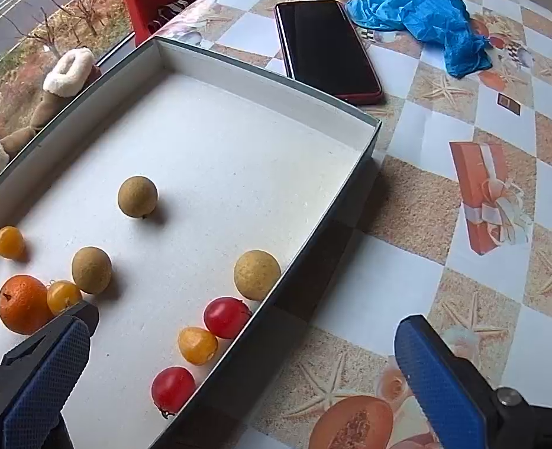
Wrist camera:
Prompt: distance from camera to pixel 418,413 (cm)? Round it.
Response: ~17 centimeters

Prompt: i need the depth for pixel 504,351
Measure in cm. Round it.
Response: ~18 centimeters

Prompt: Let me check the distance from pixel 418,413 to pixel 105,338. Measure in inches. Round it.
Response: ~7 inches

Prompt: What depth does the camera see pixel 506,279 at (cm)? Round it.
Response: ~20 centimeters

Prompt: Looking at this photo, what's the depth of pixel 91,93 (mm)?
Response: ~250 millimeters

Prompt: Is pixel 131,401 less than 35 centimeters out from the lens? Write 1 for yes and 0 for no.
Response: 1

